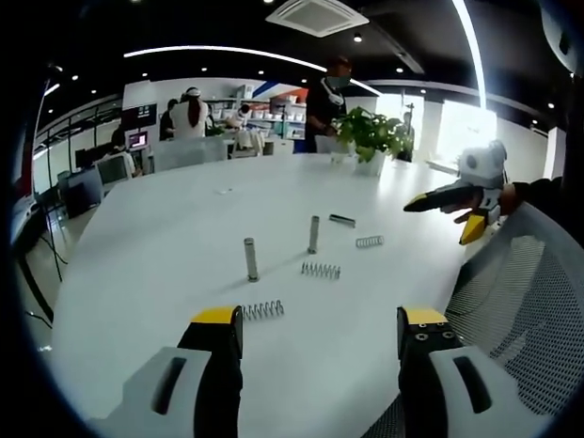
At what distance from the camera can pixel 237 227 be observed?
15.05 inches

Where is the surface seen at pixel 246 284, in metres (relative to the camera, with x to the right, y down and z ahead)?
(-0.059, 0.084, 0.242)

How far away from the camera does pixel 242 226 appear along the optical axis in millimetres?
389

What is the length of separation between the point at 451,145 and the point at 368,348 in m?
4.377

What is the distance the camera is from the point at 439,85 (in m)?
2.590

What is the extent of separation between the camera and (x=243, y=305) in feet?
0.683

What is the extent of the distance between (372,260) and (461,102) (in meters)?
4.647

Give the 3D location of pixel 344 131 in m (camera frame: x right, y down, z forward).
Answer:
(0.225, -0.389, 0.788)

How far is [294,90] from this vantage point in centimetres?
405.5

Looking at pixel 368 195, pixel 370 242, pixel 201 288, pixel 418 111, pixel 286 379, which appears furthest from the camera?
pixel 418 111

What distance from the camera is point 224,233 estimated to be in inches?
14.18

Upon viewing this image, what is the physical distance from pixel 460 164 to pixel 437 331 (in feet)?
1.064

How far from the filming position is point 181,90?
299.9 centimetres

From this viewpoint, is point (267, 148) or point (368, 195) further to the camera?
point (267, 148)

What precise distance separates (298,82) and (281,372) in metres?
5.185

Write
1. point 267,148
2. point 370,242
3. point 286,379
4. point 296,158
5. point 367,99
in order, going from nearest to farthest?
1. point 286,379
2. point 370,242
3. point 296,158
4. point 267,148
5. point 367,99

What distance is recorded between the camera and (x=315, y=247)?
1.003 feet

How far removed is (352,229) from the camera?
39.2 centimetres

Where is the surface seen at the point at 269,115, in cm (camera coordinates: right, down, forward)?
(-50.4, -214.5, 368.9)

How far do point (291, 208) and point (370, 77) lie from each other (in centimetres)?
488.1

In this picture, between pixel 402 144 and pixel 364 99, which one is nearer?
pixel 402 144

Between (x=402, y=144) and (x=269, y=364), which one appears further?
(x=402, y=144)

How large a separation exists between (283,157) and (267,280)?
113.9 centimetres
